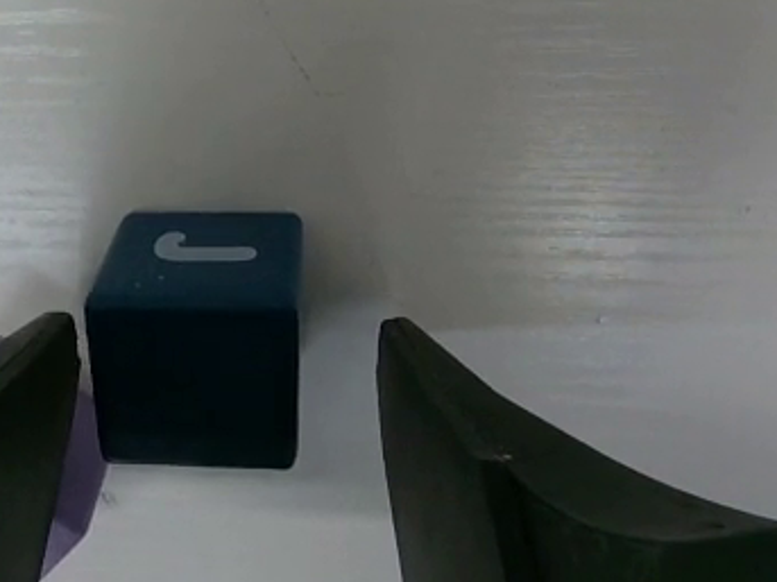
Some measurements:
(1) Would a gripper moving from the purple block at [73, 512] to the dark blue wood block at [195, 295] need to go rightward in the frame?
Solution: Yes
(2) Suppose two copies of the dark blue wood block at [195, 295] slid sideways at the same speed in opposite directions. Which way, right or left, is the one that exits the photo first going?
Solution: Left
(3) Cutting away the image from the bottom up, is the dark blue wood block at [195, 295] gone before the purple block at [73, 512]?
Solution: No
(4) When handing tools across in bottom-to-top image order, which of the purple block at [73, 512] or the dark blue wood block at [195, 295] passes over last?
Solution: The dark blue wood block
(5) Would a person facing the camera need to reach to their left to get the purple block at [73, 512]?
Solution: No
